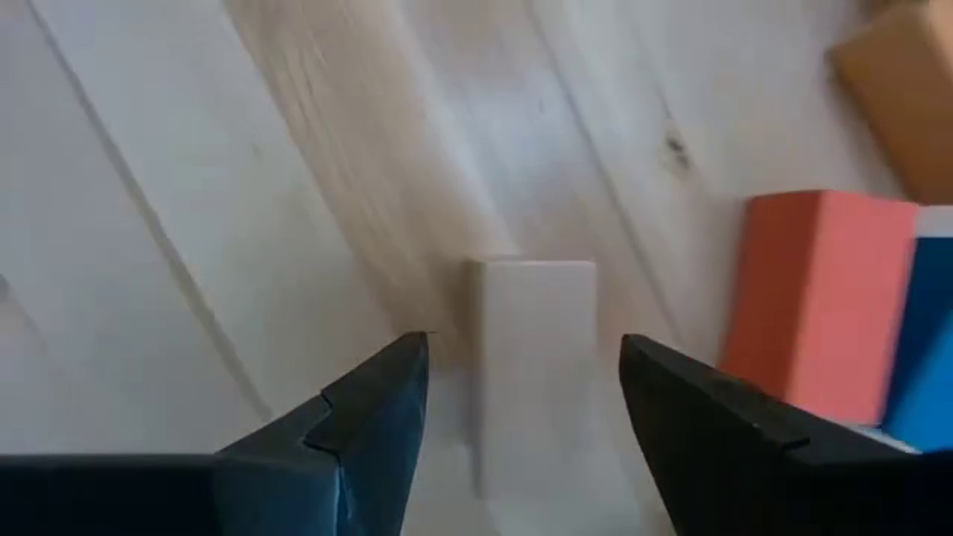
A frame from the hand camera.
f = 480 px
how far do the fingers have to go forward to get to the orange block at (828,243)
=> Looks like 2.4 cm.
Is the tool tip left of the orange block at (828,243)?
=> yes
